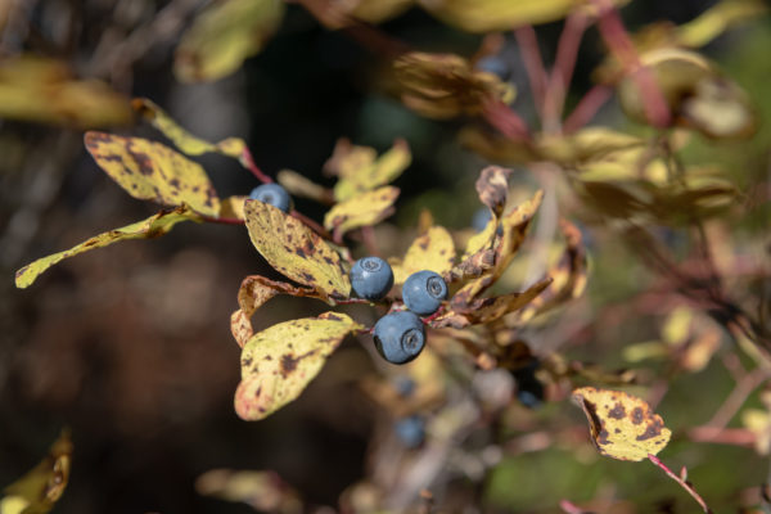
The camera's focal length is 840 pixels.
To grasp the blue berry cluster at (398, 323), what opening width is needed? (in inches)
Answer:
Probably around 0.5 inches.
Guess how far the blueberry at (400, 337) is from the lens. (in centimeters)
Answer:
It's about 12.7 centimeters away.
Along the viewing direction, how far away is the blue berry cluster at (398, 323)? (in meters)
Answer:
I'd say 0.128 meters.
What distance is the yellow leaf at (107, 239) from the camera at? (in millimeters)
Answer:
It's 119 millimeters away.
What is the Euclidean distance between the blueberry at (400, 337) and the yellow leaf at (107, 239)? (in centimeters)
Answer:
roughly 4.5 centimeters
